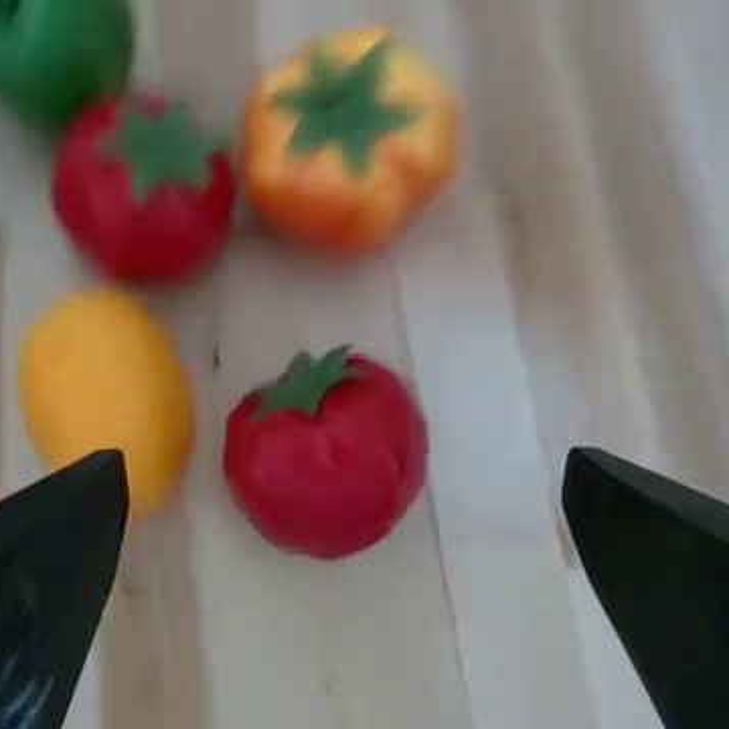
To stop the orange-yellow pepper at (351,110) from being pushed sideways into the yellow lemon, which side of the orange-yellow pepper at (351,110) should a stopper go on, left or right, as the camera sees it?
left

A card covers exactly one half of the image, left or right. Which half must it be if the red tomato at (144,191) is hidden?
left

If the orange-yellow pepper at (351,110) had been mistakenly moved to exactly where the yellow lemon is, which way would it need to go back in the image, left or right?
right

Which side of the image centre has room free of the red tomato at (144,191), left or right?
right

